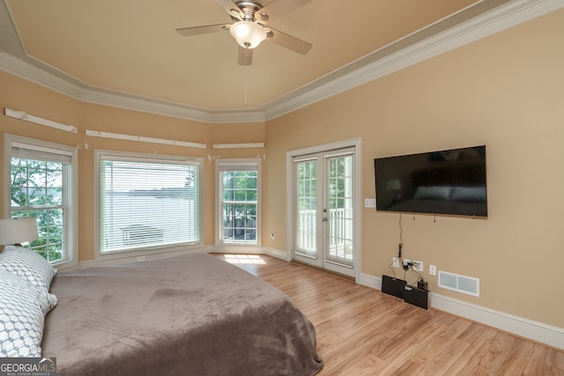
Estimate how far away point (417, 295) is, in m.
2.88
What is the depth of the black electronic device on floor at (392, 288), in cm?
313.7
